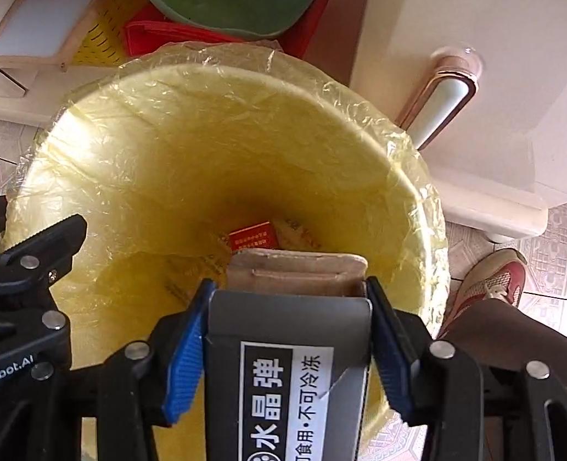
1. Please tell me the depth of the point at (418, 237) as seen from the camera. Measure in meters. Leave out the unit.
0.147
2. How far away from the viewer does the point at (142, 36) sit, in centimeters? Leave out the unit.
30.0
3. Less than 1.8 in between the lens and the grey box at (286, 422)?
no
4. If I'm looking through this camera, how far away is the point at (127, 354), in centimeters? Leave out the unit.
7.4
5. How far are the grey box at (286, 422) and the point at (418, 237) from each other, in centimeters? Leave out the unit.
9.9
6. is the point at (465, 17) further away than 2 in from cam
yes
